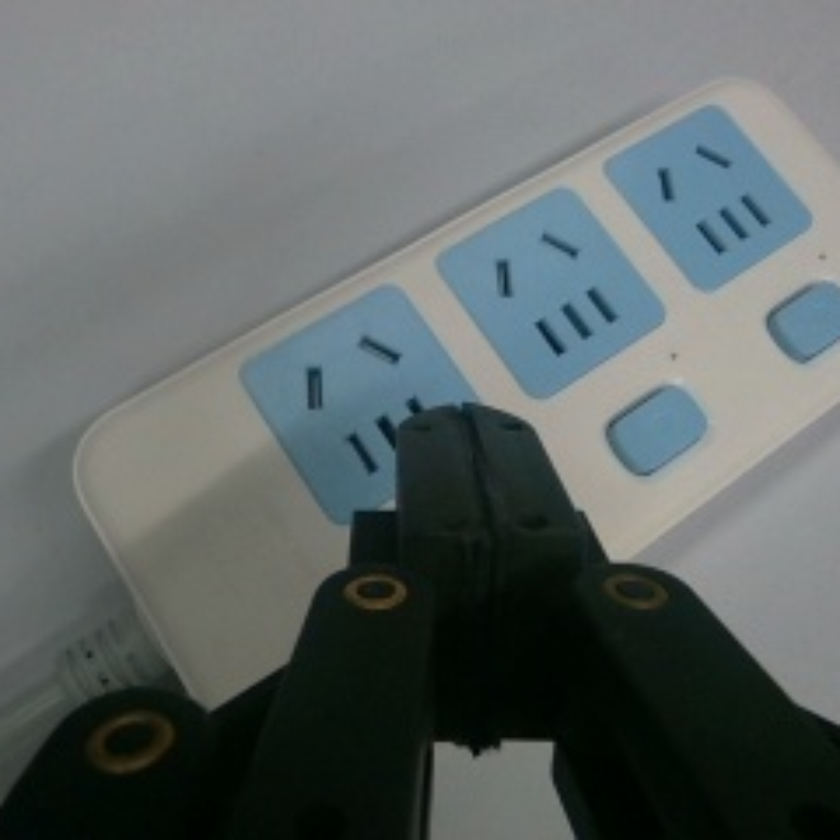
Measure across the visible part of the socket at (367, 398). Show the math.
Real span ≈ 3.4 cm
Edges: (284, 452), (443, 350)
Apparent span = √((443 − 284)² + (452 − 350)²) = 189 px
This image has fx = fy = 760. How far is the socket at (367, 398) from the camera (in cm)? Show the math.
Distance = focal length × real span / apparent span = 760 × 3.4 / 189 = 13.7 cm
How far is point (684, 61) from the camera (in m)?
0.202
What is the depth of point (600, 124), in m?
0.194
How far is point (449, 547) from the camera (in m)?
0.078
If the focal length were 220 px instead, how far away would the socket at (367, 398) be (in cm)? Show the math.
Distance = focal length × real span / apparent span = 220 × 3.4 / 189 = 4.0 cm
